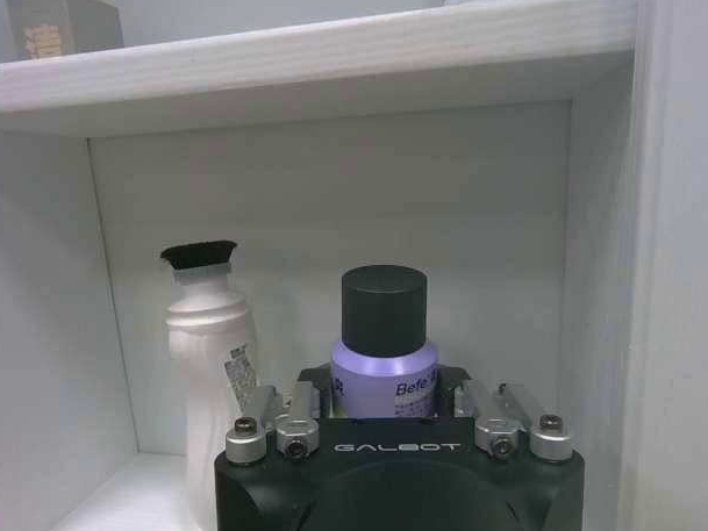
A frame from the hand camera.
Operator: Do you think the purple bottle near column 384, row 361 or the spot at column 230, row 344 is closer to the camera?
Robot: Pretty sure it's the purple bottle near column 384, row 361.
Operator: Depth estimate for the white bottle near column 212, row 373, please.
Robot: The white bottle near column 212, row 373 sits about 20.7 centimetres away.
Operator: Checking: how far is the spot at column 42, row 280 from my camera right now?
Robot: Its depth is about 23.6 centimetres.
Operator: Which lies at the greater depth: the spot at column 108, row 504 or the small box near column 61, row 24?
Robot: The spot at column 108, row 504, it's more distant.
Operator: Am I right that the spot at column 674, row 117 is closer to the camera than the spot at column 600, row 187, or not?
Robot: yep
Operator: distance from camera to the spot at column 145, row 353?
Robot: Around 28.8 centimetres.
